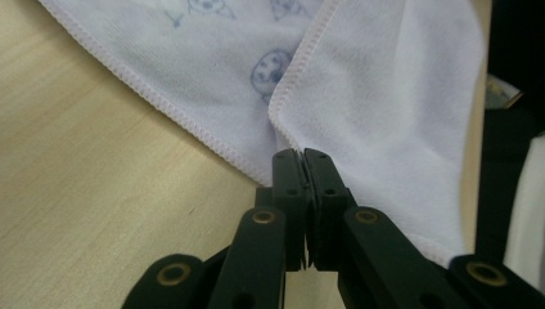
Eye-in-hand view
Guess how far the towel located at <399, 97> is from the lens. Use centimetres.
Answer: 16.9 centimetres
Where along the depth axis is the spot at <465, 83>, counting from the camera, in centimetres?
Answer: 19.0 centimetres
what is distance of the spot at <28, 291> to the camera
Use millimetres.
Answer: 87 millimetres
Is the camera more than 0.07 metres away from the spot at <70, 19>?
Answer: Yes
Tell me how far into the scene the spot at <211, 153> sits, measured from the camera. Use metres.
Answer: 0.114 metres
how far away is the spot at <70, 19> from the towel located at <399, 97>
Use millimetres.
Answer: 173 millimetres
